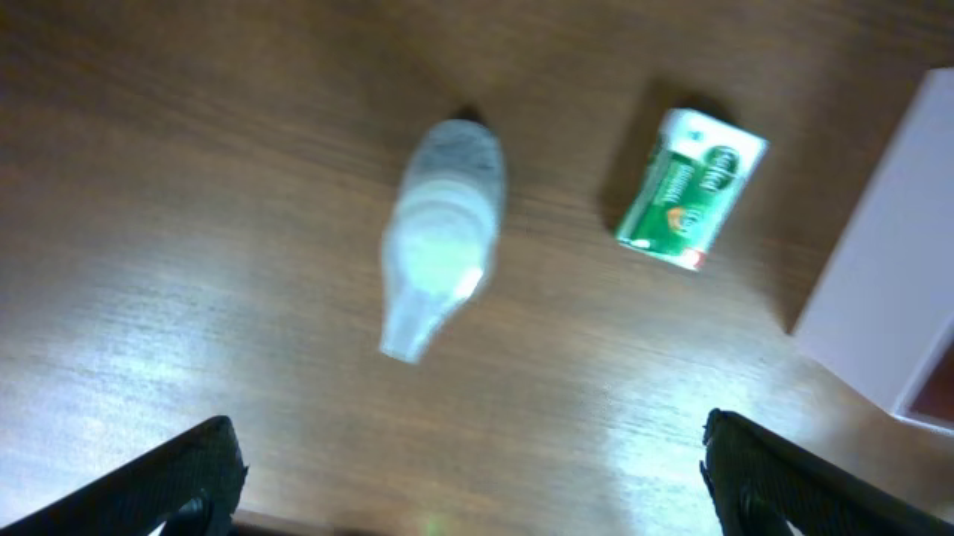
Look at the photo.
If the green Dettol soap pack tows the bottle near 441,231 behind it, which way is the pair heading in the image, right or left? right
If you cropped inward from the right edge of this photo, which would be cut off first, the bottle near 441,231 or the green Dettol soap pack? the green Dettol soap pack
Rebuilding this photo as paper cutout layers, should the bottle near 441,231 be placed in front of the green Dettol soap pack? yes
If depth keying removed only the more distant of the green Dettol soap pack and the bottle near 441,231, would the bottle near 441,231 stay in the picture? yes
